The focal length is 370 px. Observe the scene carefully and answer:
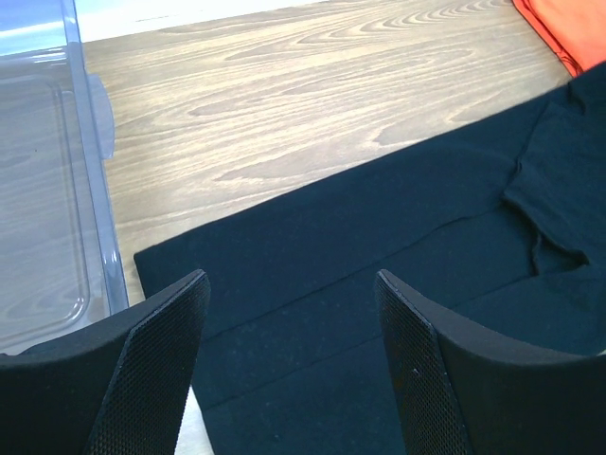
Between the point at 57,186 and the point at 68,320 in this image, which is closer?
the point at 68,320

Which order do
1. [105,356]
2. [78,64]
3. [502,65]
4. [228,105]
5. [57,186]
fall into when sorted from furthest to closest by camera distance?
[502,65] → [228,105] → [57,186] → [78,64] → [105,356]

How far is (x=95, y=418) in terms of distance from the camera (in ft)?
0.234

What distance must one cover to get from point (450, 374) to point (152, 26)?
544 millimetres

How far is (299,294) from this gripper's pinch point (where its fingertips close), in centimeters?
22.1

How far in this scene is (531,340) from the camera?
14.45 inches

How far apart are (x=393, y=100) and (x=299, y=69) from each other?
0.408 feet

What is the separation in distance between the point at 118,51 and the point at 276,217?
294mm

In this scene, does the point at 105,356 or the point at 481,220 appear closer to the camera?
the point at 105,356

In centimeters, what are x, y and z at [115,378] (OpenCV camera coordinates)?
(-4.1, 3.1, 7.9)

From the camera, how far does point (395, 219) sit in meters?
0.404

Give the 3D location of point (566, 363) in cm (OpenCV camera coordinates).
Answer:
(3.0, 1.5, 4.2)

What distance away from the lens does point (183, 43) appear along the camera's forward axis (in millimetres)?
466

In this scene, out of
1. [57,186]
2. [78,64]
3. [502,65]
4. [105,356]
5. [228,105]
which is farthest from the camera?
[502,65]

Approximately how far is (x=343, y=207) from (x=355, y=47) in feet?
0.773

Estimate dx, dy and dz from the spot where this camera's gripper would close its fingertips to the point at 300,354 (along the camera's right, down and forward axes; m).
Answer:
(0.001, 0.098, 0.197)

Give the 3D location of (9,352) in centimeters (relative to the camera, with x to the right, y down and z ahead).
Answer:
(-26.2, 10.6, 32.5)

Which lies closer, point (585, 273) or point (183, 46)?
point (585, 273)

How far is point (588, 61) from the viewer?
0.497 metres

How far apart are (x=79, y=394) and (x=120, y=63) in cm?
48.4

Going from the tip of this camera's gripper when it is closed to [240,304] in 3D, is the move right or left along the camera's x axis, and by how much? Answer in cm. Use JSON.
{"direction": "left", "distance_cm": 5.7}

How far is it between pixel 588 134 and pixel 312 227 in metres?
0.382

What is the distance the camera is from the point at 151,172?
399 mm

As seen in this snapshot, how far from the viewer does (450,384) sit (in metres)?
0.075

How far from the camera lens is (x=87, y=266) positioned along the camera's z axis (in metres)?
0.357

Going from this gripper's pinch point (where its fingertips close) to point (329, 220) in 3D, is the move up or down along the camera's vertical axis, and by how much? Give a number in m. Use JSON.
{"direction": "up", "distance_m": 0.030}

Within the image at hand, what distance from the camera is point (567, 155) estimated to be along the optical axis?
1.480 feet
